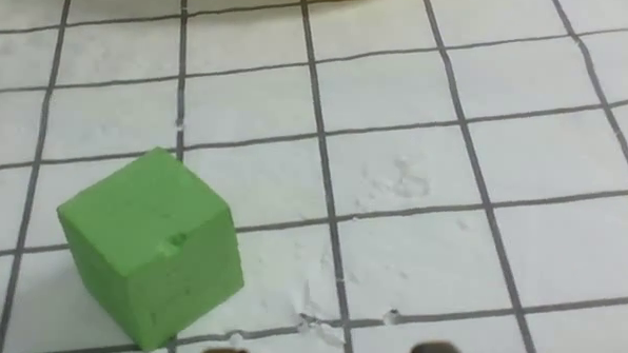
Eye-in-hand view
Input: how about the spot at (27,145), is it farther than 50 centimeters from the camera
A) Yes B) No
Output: B
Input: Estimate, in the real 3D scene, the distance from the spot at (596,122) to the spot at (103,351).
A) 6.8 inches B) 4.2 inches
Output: A
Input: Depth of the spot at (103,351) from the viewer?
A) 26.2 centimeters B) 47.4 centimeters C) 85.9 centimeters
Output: A
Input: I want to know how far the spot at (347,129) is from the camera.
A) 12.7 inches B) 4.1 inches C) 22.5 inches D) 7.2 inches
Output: A
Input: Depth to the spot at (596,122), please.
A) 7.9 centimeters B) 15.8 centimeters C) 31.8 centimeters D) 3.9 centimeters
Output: C
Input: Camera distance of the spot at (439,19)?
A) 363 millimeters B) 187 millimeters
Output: A
